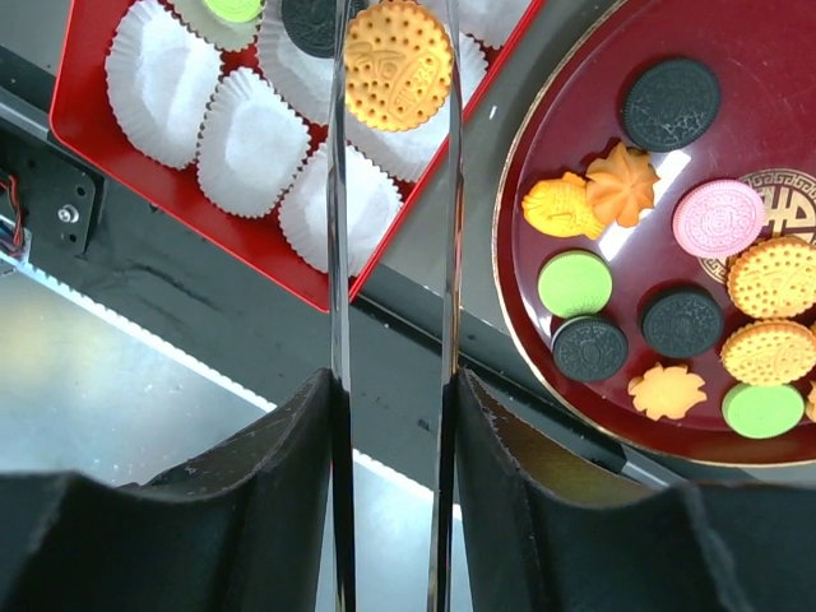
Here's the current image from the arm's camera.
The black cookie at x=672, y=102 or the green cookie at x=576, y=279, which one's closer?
black cookie
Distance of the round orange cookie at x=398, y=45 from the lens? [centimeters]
18.0
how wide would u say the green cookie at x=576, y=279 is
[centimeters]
4.4
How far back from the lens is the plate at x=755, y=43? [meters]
0.246
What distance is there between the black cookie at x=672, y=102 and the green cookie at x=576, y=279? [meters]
0.107
